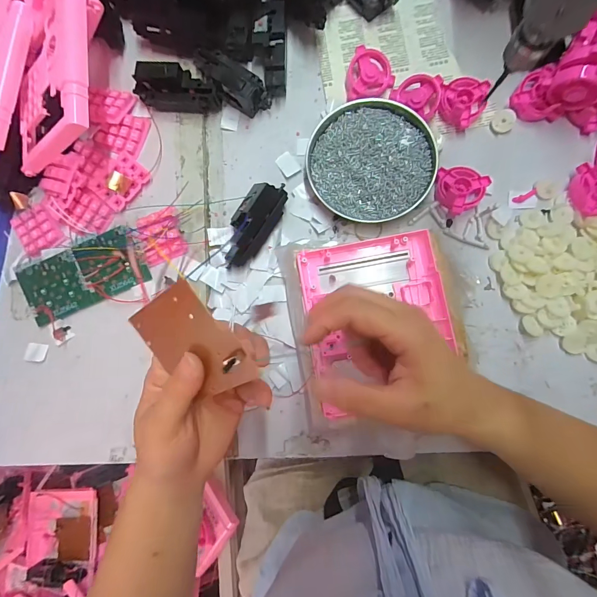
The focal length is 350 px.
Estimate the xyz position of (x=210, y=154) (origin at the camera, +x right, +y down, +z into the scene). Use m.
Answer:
(-0.105, -0.172, 0.414)

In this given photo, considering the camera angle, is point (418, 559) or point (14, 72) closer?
point (418, 559)

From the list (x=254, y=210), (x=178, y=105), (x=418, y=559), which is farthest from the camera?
(x=178, y=105)

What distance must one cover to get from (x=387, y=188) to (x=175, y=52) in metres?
0.309

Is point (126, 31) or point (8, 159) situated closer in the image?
point (8, 159)

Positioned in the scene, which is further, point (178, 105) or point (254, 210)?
point (178, 105)

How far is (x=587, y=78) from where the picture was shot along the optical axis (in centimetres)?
33.2

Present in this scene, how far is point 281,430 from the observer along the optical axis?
0.371m

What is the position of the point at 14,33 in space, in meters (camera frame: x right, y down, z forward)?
(-0.306, -0.285, 0.374)

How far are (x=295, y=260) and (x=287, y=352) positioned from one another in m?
0.100

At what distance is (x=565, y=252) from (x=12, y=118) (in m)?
0.602

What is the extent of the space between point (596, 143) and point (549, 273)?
157 mm

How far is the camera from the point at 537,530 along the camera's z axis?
393 millimetres

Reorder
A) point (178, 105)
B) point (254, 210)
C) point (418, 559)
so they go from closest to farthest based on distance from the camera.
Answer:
point (418, 559)
point (254, 210)
point (178, 105)

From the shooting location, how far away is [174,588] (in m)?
0.277

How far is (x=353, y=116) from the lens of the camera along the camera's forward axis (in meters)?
0.383

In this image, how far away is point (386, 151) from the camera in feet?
1.236

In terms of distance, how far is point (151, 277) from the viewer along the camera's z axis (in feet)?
1.282

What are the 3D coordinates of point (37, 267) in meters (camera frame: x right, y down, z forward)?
(-0.297, -0.036, 0.395)

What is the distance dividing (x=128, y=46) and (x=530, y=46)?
1.464 feet

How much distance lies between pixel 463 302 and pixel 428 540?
0.725 feet

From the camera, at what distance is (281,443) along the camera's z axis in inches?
14.53

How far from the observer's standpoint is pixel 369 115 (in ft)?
1.251
